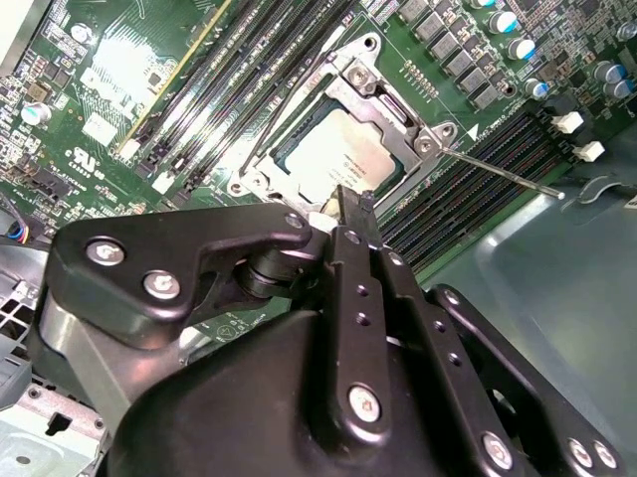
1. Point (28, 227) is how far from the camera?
roughly 7.7 in
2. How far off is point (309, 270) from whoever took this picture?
roughly 4.4 in
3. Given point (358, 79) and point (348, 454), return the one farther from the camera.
point (358, 79)
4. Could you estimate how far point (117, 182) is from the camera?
roughly 7.9 in
